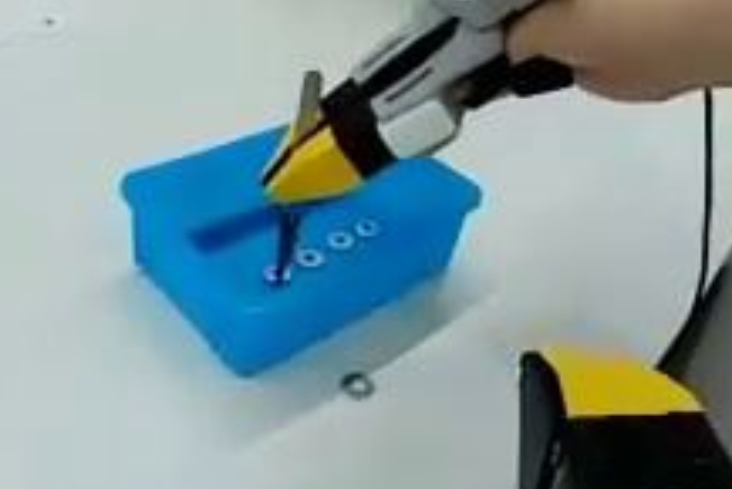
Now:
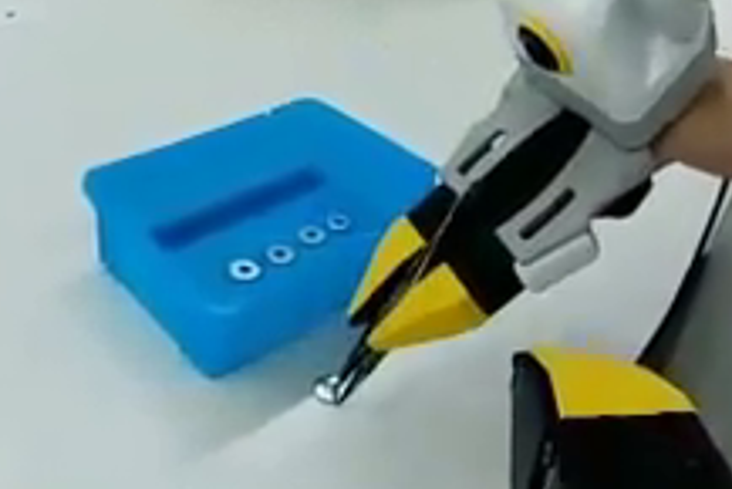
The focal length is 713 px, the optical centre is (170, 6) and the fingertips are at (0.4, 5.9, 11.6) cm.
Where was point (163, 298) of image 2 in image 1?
[197, 299]
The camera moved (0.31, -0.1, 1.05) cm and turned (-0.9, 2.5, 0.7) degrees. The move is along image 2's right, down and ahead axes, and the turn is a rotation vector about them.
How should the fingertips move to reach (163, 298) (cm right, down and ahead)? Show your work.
Same point in image 1: (197, 299)
Lens distortion: large, but it mostly cancels out here
Corrected for the turn = (197, 299) rotated by (0.9, -2.5, -0.7) degrees = (169, 286)
Shift in y = 286 - 298 = -12 px
Pixels from centre = 286 - 6 = 280 px
Depth = (focal length × move down - pixels from centre × move ahead) / shift = (713 × (-0.1) - 280 × 1.05) / (-12) = (-71.3 - 294) / (-12) = -365.3 / (-12) = 30.4 cm
Right of the camera ≈ -0.3 cm
Down from the camera ≈ 13.2 cm
From the fingertips = (right, down, depth) - fingertips = (-0.3, 13.2, 30.4) - (0.4, 5.9, 11.6) = (-0.7, 7.3, 18.8) cm
Is that point where the fingertips would close? no
